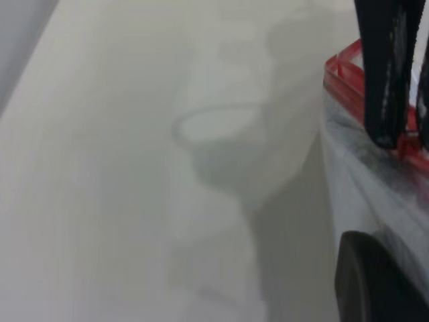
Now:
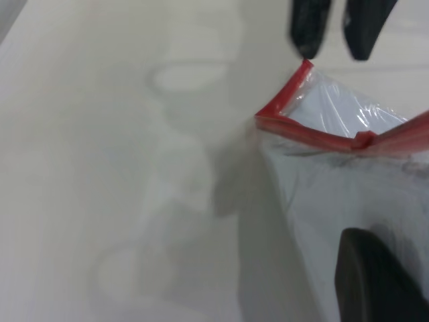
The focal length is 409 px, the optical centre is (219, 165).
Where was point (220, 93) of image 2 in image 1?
[247, 109]
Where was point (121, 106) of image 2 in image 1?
[151, 129]
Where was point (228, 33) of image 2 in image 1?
[253, 46]
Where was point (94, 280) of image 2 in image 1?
[132, 306]
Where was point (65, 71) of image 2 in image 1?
[95, 96]
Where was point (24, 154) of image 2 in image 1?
[61, 182]
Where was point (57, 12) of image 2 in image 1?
[85, 37]
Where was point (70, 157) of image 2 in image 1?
[104, 183]
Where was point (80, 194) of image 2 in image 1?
[116, 220]
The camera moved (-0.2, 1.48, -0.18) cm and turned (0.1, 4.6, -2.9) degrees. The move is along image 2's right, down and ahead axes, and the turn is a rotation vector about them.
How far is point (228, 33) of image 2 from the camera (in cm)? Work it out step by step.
In image 1: (253, 46)
Lens distortion: small
Corrected for the turn = (253, 46) rotated by (-0.1, -4.6, 2.9) degrees = (226, 48)
Disparity in y = 48 − 33 = 15 px
Pixels from centre = 48 − 165 = -117 px
Depth = (focal length × move down − pixels from centre × move ahead) / disparity = (409 × 1.48 − (-117) × (-0.18)) / 15 = (605.32 − 21.06) / 15 = 584.26 / 15 = 39.0 cm
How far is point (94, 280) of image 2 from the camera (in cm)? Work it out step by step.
In image 1: (132, 306)
Lens distortion: small
Corrected for the turn = (132, 306) rotated by (-0.1, -4.6, 2.9) degrees = (90, 304)
Disparity in y = 304 − 280 = 24 px
Pixels from centre = 304 − 165 = 139 px
Depth = (focal length × move down − pixels from centre × move ahead) / disparity = (409 × 1.48 − 139 × (-0.18)) / 24 = (605.32 − (-25.02)) / 24 = 630.34 / 24 = 26.3 cm
